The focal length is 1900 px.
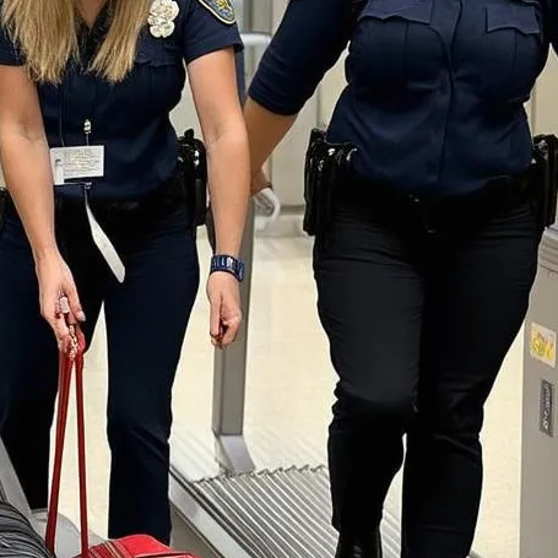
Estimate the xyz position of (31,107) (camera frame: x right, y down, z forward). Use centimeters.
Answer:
(-43, -30, 326)

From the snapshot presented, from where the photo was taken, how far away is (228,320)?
3126 mm

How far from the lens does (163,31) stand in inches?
130

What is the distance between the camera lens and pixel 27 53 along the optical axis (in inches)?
126

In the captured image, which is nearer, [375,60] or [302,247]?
[375,60]

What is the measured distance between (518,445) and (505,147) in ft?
9.50

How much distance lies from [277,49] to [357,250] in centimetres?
41

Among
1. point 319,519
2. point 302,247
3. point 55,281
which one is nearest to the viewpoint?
point 55,281

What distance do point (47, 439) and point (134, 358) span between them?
28 cm

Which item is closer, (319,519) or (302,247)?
(319,519)

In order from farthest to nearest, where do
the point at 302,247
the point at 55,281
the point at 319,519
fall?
the point at 302,247
the point at 319,519
the point at 55,281

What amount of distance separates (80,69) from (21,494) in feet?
2.46

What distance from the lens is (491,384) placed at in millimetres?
3456

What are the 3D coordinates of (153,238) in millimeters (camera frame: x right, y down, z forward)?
(-222, -72, 3368)

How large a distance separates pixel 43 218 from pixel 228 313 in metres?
0.36

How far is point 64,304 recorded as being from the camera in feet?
10.0

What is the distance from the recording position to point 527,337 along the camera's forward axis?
13.2ft

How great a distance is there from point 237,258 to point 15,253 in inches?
16.5

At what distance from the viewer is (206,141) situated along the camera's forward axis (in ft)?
11.0

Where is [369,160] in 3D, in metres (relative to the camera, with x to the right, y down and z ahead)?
(0.16, -0.21, 3.32)

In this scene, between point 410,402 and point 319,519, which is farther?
point 319,519

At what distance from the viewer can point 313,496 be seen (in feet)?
15.4

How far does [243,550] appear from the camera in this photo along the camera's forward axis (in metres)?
4.02
